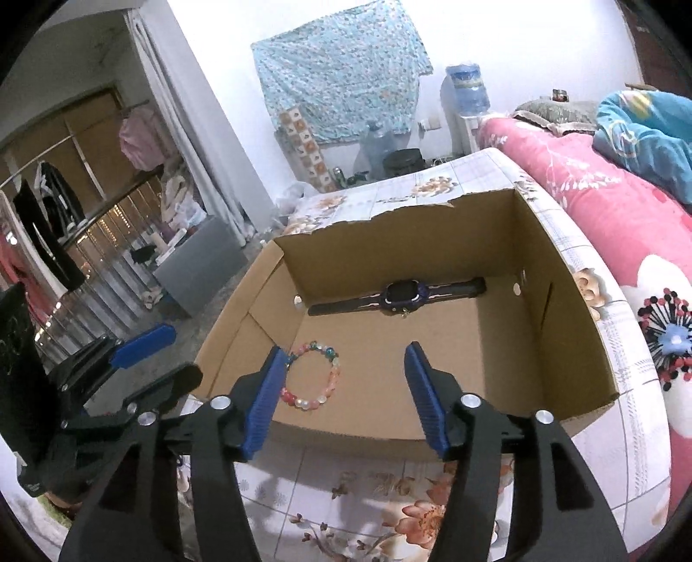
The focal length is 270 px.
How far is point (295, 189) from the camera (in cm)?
192.6
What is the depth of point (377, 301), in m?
0.333
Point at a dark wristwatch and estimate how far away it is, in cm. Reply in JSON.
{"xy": [400, 296], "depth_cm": 31.2}
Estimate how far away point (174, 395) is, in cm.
11.7
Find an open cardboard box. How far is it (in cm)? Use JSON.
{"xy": [562, 346], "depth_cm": 13.7}
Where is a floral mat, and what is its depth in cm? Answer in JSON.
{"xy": [389, 496], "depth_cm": 16.8}
